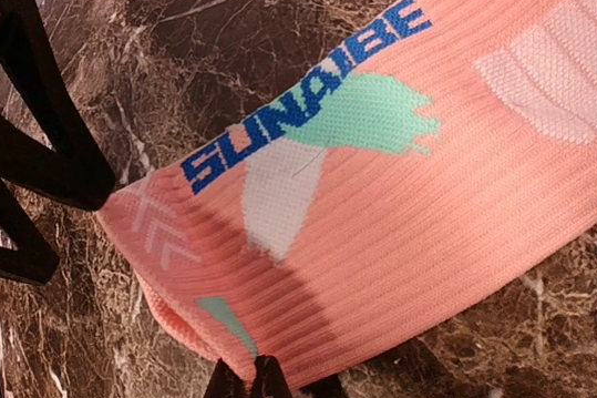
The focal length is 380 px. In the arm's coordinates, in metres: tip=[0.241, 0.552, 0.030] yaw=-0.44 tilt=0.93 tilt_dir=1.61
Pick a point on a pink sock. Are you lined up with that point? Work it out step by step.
Pink sock: pixel (438, 156)
Where the gripper would land if lowered straight down: (247, 373)
Error right in the picture ≈ 0.054 m
Error up in the picture ≈ 0.053 m
Picture right, in the arm's axes = (cos(yaw), sin(yaw)) = (cos(-0.44), sin(-0.44)) = (0.905, -0.426)
Picture up, in the arm's axes = (-sin(yaw), cos(yaw)) = (0.426, 0.905)
Move = error right × picture right + error up × picture up = 0.054 × (0.905, -0.426) + 0.053 × (0.426, 0.905) = (0.071, 0.025) m
Target = tip + move = (0.241, 0.552) + (0.071, 0.025) = (0.312, 0.577) m
Distance to move = √(0.071² + 0.025²) = 0.075 m
Lined up (within 0.02 m)? 0.075 ≥ 0.02, so no
